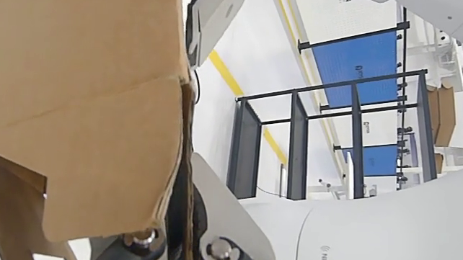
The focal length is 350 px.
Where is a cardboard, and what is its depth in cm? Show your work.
Location: (442, 109)
Edge pixels: (440, 86), (443, 146)
Size in pixels = √((443 - 440)² + (146 - 86)²) = 60 px
Physical size ≈ 30.6 cm
Distance from the camera = focal length · physical size / size in pixels = 350 · 30.6 / 60 = 178.5 cm
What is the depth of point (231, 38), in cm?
231.3
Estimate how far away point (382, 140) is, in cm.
412.3
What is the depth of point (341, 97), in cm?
385.4
